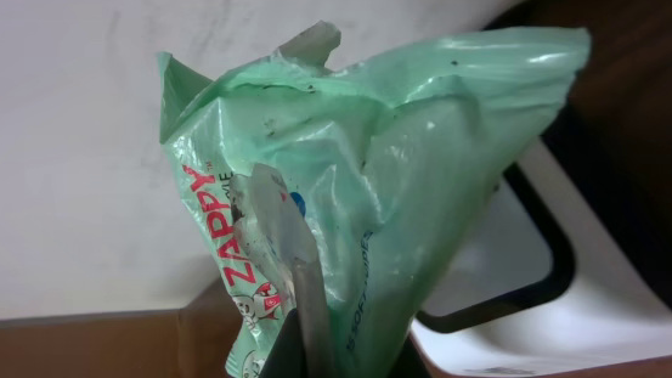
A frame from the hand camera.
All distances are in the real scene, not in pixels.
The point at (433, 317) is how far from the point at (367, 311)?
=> 8.4 centimetres
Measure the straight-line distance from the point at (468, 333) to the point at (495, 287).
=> 2.4 centimetres
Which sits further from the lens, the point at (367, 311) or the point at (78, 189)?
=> the point at (78, 189)
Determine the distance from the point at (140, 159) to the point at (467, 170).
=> 27.6 centimetres
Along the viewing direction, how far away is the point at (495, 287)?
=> 12.5 centimetres
